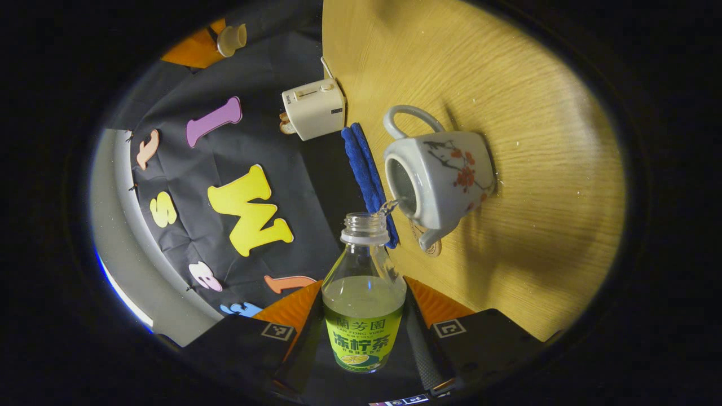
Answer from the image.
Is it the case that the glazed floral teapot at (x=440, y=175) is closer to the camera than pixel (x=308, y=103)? yep
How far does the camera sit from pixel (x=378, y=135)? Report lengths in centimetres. 28.3 cm
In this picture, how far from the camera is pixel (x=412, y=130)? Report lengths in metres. 0.180 m
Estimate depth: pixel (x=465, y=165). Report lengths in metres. 0.084 m
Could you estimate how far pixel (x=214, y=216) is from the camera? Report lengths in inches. 22.7 in
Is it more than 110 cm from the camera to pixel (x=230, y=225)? nope
